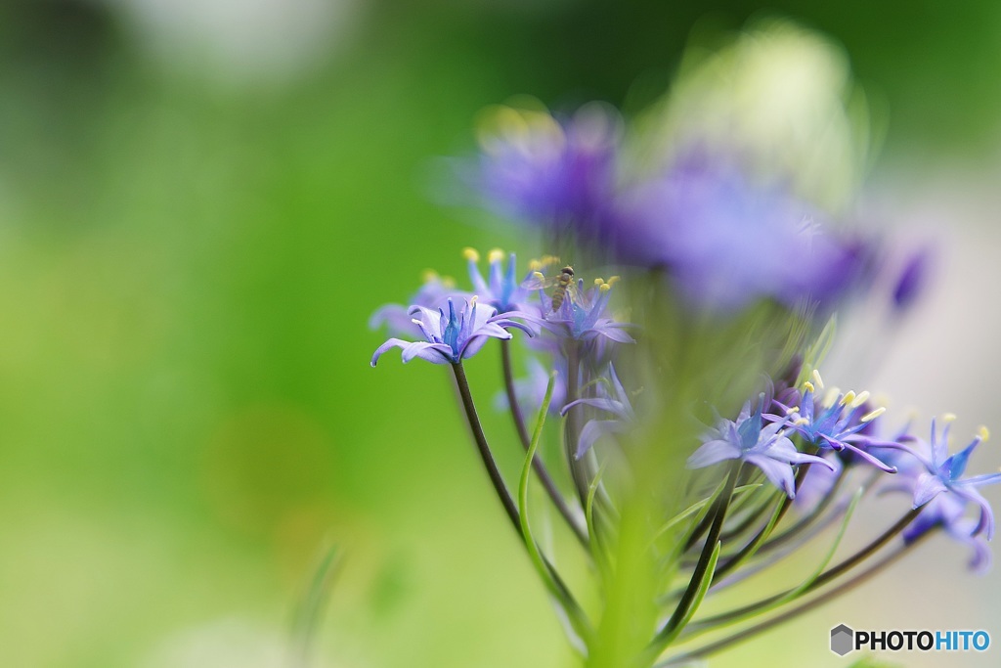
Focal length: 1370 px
- How far is the dark brown stem near column 527, row 445 from where the picture was taken?
- About 176 mm
